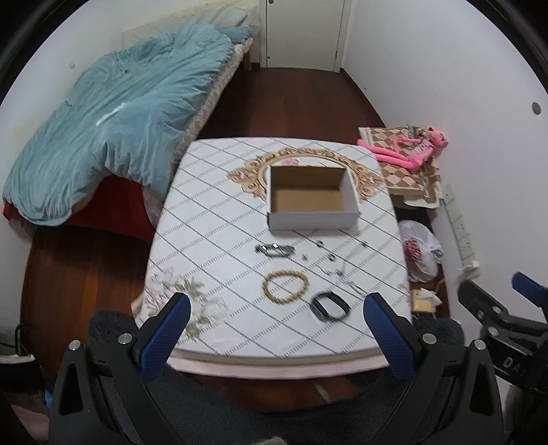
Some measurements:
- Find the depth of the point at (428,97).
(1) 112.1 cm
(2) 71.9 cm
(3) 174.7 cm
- (2)
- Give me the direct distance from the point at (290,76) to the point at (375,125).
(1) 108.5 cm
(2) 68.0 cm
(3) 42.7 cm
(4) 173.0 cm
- (1)
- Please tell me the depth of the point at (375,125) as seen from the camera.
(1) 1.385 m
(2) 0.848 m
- (1)
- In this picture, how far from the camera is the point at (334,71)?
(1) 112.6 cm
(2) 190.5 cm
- (2)
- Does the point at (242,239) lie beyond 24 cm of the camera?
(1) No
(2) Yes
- (2)
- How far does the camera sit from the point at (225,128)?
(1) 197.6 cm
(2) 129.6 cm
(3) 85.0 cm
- (2)
